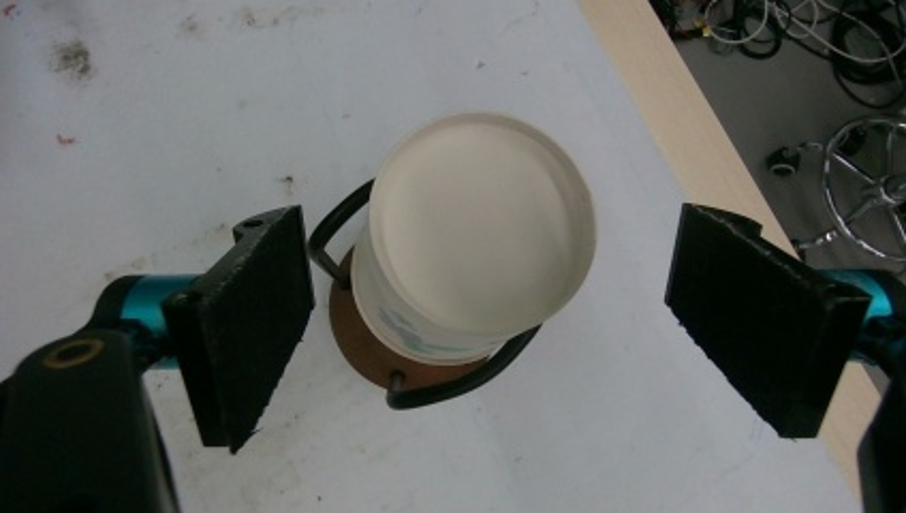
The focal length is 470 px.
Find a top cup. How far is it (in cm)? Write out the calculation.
Location: (481, 227)
Endpoints: (407, 140), (523, 331)
Apparent size = √((523 − 407)² + (331 − 140)²) = 223 px
Real size ≈ 5.5 cm
Depth = focal length × real size / apparent size = 470 × 5.5 / 223 = 11.6 cm
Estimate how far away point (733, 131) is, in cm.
107.4
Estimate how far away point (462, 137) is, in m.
0.117
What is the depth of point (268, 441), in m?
0.268
